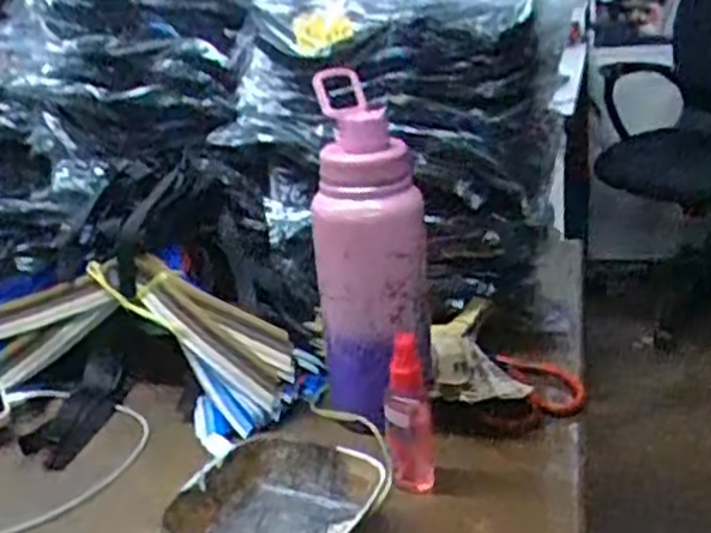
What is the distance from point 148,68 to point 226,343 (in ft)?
0.962

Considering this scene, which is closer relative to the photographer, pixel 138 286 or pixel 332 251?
pixel 332 251

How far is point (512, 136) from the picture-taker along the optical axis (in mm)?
739

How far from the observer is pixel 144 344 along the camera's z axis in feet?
2.609

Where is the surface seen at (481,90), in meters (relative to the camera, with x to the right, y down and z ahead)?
(0.109, -0.152, 0.733)

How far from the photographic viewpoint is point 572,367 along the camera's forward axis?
0.777 metres

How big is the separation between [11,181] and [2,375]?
24.7cm

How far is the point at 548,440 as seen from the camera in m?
0.671

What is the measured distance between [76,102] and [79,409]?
1.027 feet

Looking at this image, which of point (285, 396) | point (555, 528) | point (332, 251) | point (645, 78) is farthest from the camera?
point (645, 78)

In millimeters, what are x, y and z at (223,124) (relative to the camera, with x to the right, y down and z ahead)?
(-126, -136, 814)

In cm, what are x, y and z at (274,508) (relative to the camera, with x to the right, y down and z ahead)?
(-5.8, 17.2, 60.4)

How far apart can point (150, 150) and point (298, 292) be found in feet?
0.702

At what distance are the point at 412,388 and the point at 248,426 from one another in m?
0.178

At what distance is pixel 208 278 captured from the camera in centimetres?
81.3

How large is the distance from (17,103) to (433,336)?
1.673 ft

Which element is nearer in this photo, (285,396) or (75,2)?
(285,396)

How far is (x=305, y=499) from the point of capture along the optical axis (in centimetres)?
60.6

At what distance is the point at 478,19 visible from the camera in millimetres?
709

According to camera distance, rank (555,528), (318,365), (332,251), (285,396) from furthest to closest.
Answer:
(318,365) → (285,396) → (332,251) → (555,528)

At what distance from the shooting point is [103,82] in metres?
0.858

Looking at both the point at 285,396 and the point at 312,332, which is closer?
the point at 285,396

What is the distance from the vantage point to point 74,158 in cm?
91.7
